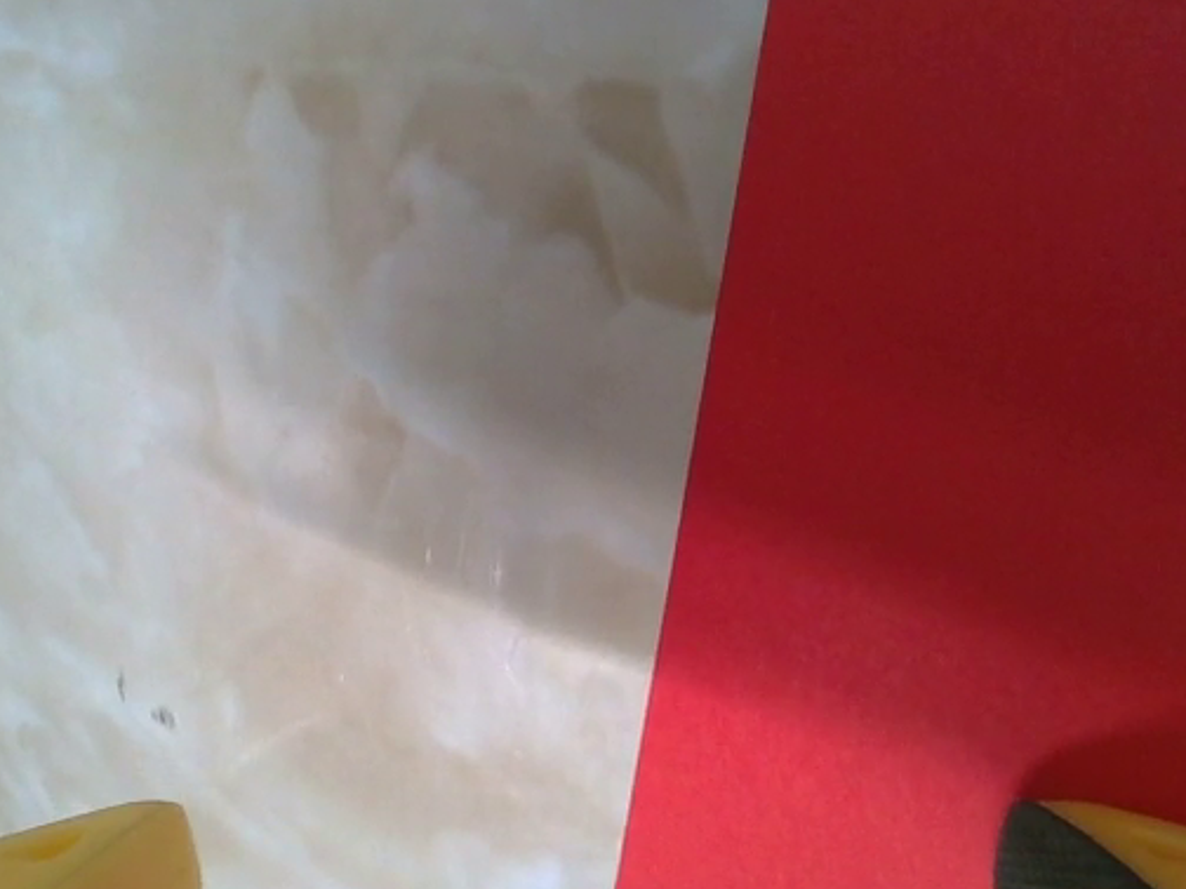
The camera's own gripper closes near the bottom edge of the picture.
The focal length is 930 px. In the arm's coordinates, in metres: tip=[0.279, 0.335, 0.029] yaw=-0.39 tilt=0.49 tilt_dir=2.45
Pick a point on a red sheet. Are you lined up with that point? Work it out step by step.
Red sheet: pixel (1027, 393)
Spot straight below the gripper: (679, 753)
Gap right in the picture ≈ 0.032 m
Gap up in the picture ≈ 0.046 m
Picture right, in the arm's axes = (cos(yaw), sin(yaw)) = (cos(-0.39), sin(-0.39)) = (0.925, -0.380)
Picture up, in the arm's axes = (-sin(yaw), cos(yaw)) = (0.380, 0.925)
Move = gap right × picture right + gap up × picture up = 0.032 × (0.925, -0.380) + 0.046 × (0.380, 0.925) = (0.047, 0.030) m
Target = tip + move = (0.279, 0.335) + (0.047, 0.030) = (0.326, 0.365) m
Distance to move = √(0.047² + 0.030²) = 0.056 m
Lined up (within 0.02 m)? 0.056 ≥ 0.02, so no
